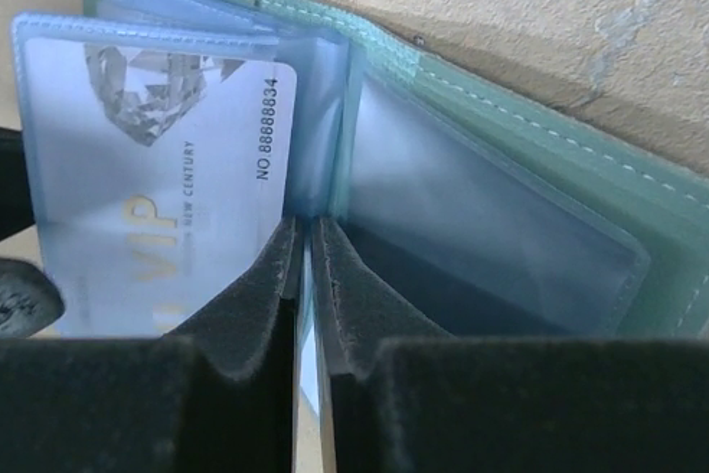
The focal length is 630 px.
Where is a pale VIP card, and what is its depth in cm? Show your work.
Pixel: (156, 127)
Opposite edges: (31, 184), (281, 209)
Span in the image = sqrt((281 - 31)^2 + (209 - 184)^2) = 251 px
Physical span: about 5.7 cm
Depth = focal length * physical span / span in the image = 630 * 5.7 / 251 = 14.3 cm
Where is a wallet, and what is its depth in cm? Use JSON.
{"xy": [533, 231], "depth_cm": 11.4}
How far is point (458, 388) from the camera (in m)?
0.03
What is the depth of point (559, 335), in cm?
11.8
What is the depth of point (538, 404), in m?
0.03
